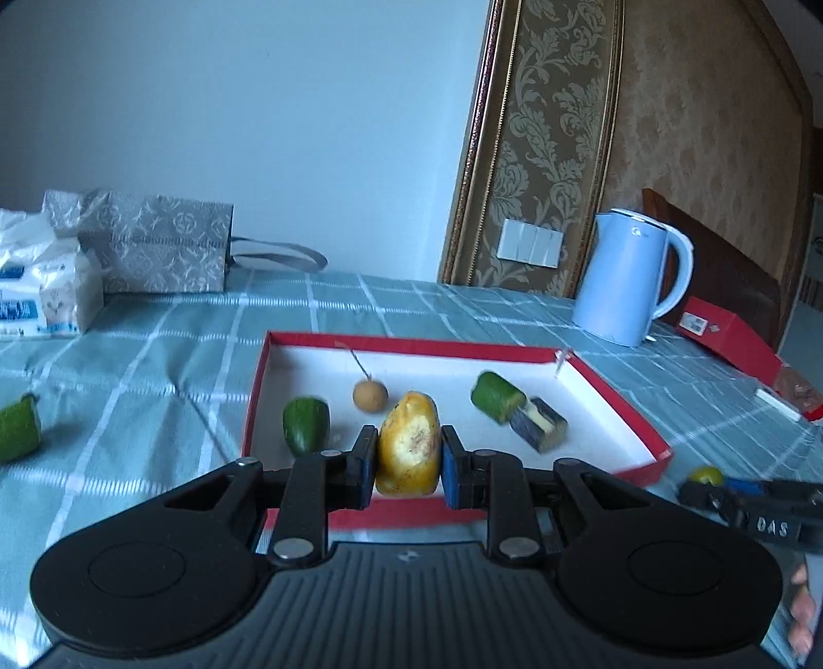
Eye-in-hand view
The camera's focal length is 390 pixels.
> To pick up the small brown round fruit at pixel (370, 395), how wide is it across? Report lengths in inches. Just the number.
1
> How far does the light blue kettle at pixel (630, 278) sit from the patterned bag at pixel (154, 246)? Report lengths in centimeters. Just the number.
73
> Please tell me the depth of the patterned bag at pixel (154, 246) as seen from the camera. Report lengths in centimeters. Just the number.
41
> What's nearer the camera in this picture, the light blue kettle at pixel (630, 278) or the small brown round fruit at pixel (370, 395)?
small brown round fruit
